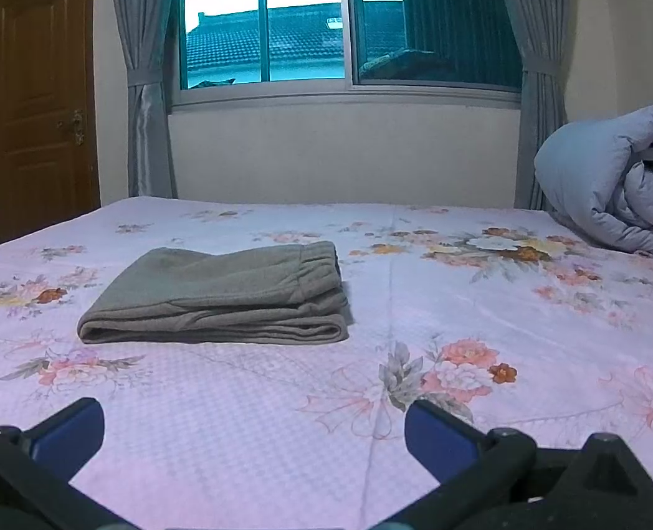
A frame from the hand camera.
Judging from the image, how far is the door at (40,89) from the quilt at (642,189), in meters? Estimated: 2.624 meters.
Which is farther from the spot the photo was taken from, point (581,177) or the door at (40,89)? The door at (40,89), by depth.
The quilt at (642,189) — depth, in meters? Depth: 0.862 meters.
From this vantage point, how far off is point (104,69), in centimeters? Somewhere near 196.8 centimeters.
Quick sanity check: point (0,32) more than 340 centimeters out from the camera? Nope
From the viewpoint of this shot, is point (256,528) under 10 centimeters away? Nope
